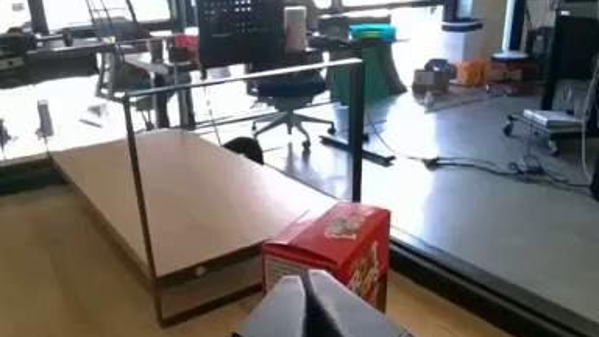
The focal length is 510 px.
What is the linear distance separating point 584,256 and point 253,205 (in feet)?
6.830

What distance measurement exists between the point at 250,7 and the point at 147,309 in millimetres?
2287

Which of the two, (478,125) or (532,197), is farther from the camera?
(478,125)

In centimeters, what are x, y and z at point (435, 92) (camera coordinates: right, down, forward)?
(131.0, -72.6, 509.1)

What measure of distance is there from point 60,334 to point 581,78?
13.697 ft

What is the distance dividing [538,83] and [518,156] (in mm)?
2274

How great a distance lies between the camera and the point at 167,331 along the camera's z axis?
0.373 metres

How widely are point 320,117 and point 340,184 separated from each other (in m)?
1.279

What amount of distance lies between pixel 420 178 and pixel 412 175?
72mm

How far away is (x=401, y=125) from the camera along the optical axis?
4.087 meters

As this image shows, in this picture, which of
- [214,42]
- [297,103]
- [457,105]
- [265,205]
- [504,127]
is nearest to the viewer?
[265,205]

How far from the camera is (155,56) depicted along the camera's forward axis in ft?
8.944

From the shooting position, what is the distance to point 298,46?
8.954ft

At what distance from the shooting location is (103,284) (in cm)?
43.6

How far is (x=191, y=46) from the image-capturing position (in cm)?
256.7

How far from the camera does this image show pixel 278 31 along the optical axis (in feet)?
8.651

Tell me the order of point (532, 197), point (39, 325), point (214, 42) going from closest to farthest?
point (39, 325) < point (214, 42) < point (532, 197)

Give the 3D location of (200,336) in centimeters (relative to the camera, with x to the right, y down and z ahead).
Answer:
(-7.4, 12.6, 36.7)

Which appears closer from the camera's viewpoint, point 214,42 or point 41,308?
point 41,308

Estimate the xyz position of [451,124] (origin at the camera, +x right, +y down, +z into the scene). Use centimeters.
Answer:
(117.5, -34.0, 408.7)

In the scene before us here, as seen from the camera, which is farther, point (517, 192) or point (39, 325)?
point (517, 192)

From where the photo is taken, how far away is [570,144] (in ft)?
11.582

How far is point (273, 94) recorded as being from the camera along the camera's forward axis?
3.612m
